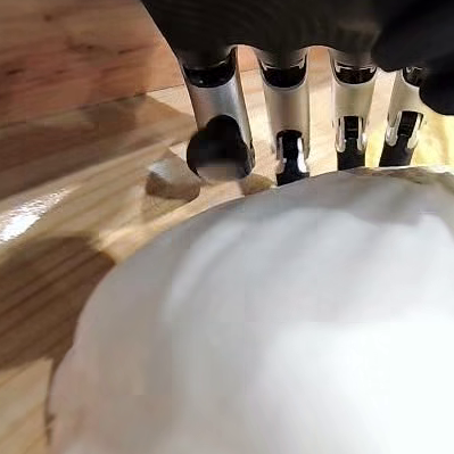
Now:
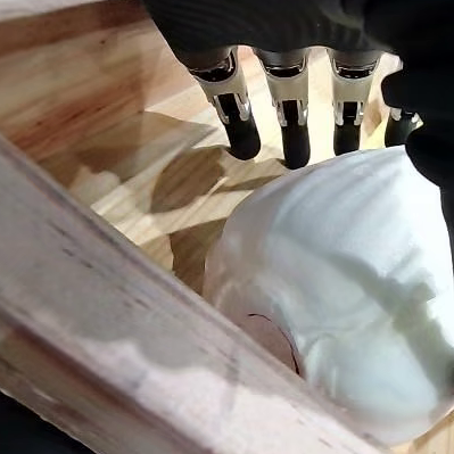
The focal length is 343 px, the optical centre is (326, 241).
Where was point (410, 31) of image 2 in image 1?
on the gripper
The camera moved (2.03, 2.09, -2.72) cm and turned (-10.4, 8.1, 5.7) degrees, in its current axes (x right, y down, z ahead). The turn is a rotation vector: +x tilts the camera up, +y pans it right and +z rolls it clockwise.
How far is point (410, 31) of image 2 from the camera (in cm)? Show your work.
Match in image 1: it moves with the camera, so can't triangulate
Depth by eye: about 5.2 cm
